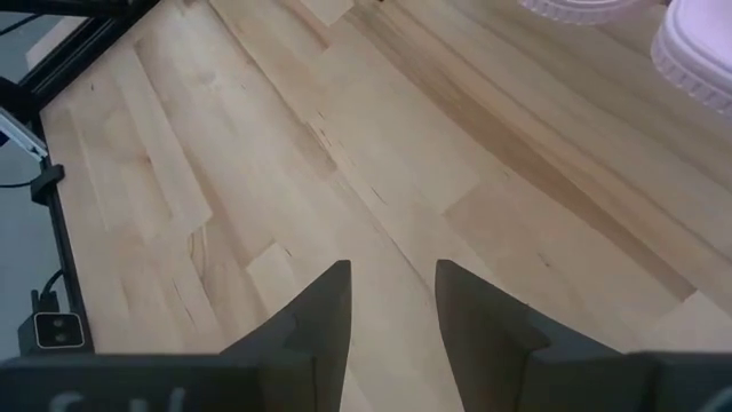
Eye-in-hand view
Tell me if pixel x=174, y=359 is nearer to the camera than 3 in. Reply YES or NO. YES
Tell me if pixel x=389, y=238 is nearer to the camera than 20 in. Reply YES or NO. YES
Tell me if pixel x=380, y=206 is nearer to the camera than 30 in. Reply YES or NO. YES
Tell me if pixel x=546, y=159 is nearer to the camera than 7 in. Reply YES or NO. NO
Tell me if pixel x=183, y=290 is nearer to the camera than 33 in. Reply YES or NO. YES
Tell me if pixel x=150, y=116 is nearer to the camera than 40 in. Reply YES or NO. YES
Can you tell how far pixel x=335, y=196 is from the camera? 14.2 in
